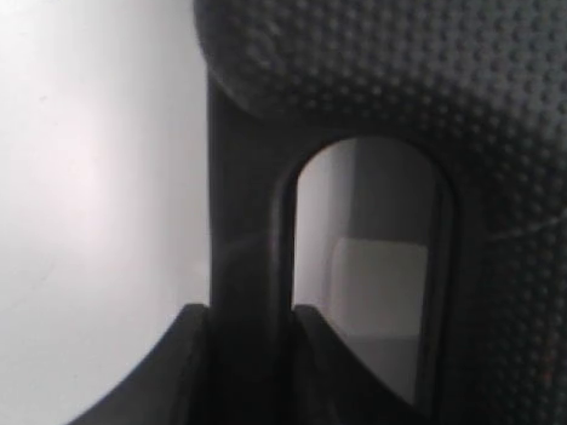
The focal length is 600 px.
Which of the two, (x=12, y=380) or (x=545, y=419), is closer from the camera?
(x=545, y=419)

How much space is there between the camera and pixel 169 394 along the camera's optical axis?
0.08 meters

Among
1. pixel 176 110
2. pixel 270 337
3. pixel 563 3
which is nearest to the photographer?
pixel 563 3

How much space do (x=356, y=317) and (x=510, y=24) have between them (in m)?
0.08

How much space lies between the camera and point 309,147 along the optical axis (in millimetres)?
90

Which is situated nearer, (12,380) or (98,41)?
(98,41)

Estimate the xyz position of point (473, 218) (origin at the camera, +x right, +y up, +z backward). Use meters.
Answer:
(0.025, -0.001, -0.082)

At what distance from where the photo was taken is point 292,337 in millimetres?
102

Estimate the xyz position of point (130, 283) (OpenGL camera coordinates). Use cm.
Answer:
(-3.4, -1.6, -13.1)

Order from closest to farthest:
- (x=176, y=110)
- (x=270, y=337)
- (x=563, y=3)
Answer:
1. (x=563, y=3)
2. (x=270, y=337)
3. (x=176, y=110)

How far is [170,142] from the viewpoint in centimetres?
12.3

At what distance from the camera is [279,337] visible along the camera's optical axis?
0.10m

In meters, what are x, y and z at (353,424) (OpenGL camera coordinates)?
(0.008, -0.026, -0.074)

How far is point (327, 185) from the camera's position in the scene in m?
0.12

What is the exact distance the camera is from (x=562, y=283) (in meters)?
0.08

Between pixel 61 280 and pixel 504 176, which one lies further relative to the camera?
pixel 61 280

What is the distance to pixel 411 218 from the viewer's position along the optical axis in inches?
4.93

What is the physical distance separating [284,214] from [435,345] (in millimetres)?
32

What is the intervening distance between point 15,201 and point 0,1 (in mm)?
41

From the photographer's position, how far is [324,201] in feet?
0.41

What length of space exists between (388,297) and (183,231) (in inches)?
1.81

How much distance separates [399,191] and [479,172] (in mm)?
47
